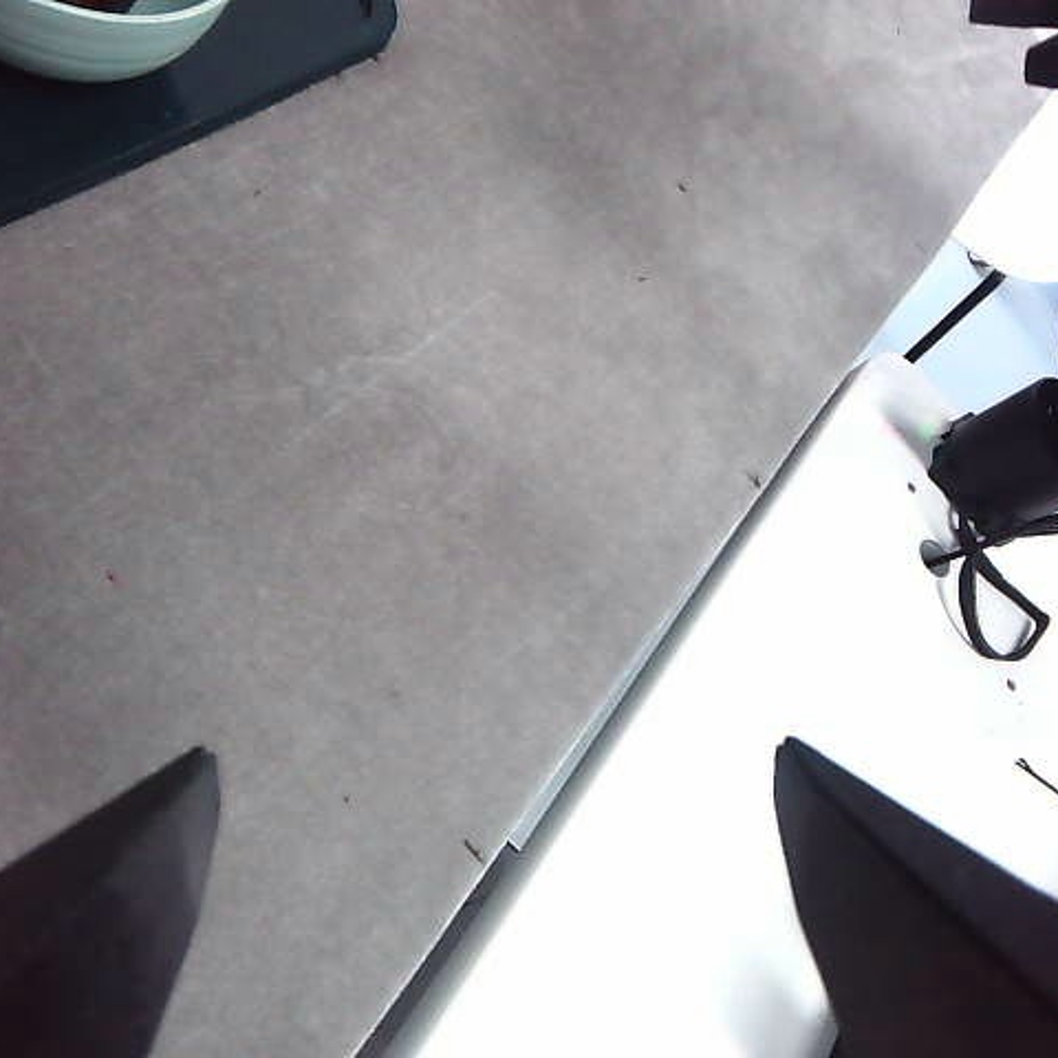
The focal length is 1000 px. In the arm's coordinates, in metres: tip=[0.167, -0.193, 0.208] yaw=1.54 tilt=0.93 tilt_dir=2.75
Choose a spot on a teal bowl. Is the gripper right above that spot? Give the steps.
Teal bowl: pixel (49, 38)
Spot straight below the gripper: (208, 941)
Offset right in the image ≈ -0.091 m
Offset up in the image ≈ 0.241 m
Image right, in the arm's axes = (cos(yaw), sin(yaw)) = (cos(1.54), sin(1.54)) = (0.031, 1.000)
Image up, in the arm's axes = (-sin(yaw), cos(yaw)) = (-1.000, 0.031)
Move = offset right * image right + offset up * image up = -0.091 * (0.031, 1.000) + 0.241 * (-1.000, 0.031) = (-0.244, -0.084) m
Goal = tip + move = (0.167, -0.193) + (-0.244, -0.084) = (-0.077, -0.277) m
Length of the move = sqrt((-0.244)^2 + (-0.084)^2) = 0.258 m
Lined up (within 0.02 m)? 0.258 >= 0.02, so no
